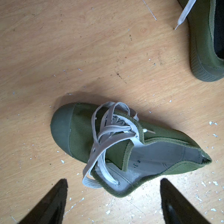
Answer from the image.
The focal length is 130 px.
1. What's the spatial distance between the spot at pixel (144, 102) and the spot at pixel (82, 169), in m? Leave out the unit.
0.177
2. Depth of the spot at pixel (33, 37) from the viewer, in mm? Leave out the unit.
250
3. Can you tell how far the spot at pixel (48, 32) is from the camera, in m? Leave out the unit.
0.251
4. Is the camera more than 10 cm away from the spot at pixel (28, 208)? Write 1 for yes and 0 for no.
1
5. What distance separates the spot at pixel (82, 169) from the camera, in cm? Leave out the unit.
24.7
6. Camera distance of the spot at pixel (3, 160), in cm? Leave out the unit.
24.1
